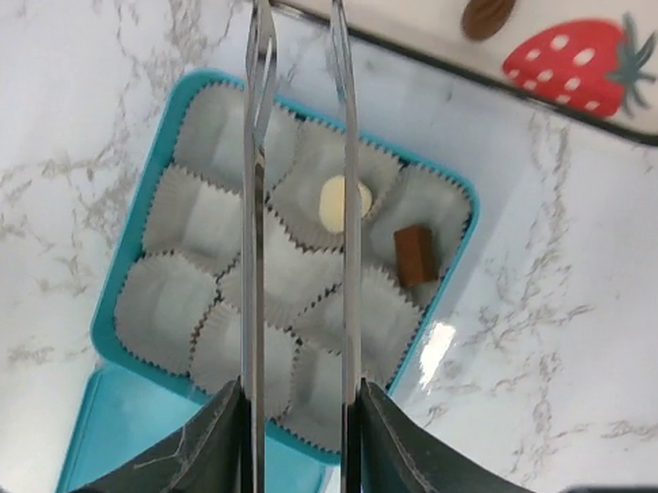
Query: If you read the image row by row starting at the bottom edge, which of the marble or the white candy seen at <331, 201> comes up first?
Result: the marble
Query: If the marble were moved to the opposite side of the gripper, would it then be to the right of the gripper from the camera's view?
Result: no
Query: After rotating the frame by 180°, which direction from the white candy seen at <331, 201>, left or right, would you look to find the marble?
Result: left
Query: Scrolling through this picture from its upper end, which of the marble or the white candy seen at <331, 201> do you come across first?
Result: the white candy
